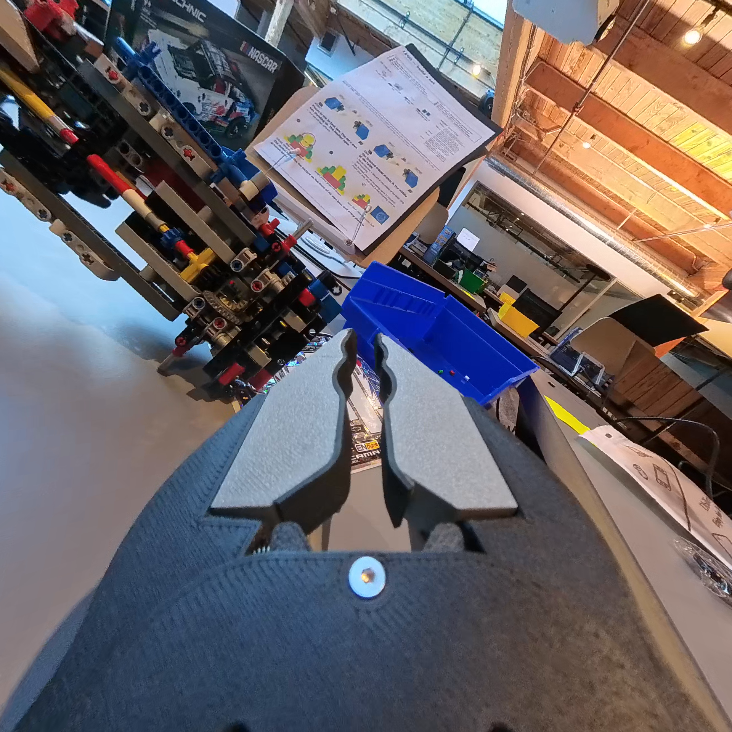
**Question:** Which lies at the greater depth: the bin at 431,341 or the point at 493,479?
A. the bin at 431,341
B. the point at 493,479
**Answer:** A. the bin at 431,341

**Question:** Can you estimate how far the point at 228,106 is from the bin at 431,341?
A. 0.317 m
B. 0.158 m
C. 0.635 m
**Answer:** C. 0.635 m

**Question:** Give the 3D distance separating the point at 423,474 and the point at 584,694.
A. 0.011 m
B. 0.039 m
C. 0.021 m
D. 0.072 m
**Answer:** B. 0.039 m

